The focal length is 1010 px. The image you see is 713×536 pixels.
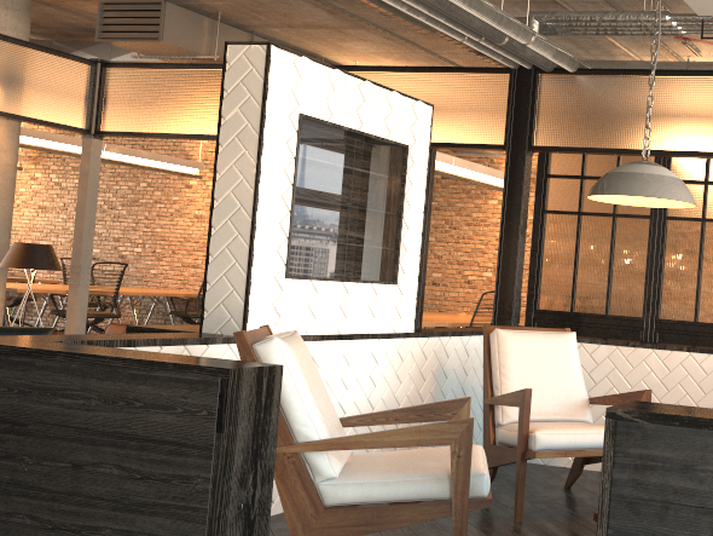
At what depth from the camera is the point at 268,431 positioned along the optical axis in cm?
347

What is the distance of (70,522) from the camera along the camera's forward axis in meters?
3.62

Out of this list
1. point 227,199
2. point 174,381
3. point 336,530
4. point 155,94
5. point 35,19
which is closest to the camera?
point 174,381

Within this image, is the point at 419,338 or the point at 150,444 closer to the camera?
the point at 150,444

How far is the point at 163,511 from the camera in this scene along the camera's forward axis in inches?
135

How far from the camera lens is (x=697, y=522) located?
247cm

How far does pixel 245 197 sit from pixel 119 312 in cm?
848

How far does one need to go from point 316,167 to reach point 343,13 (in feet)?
11.0

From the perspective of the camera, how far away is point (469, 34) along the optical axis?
263 inches

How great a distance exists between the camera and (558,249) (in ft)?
27.6

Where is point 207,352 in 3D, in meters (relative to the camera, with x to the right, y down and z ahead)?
(-0.57, 0.35, 4.65)

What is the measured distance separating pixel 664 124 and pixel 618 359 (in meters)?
1.81

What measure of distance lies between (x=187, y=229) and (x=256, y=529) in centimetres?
1234

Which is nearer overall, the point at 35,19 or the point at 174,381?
the point at 174,381

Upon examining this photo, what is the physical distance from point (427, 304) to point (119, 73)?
512 centimetres

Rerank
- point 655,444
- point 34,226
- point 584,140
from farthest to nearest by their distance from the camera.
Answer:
point 34,226
point 584,140
point 655,444

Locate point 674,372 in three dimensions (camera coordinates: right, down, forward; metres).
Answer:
(1.87, 0.64, 5.96)

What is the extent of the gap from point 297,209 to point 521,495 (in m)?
1.70

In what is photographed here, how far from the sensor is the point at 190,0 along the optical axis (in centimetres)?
859

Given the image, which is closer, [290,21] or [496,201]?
[290,21]

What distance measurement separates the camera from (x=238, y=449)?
3.37m

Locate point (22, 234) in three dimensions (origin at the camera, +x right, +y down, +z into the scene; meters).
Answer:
(-4.51, -0.48, 17.24)

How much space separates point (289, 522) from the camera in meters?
3.85
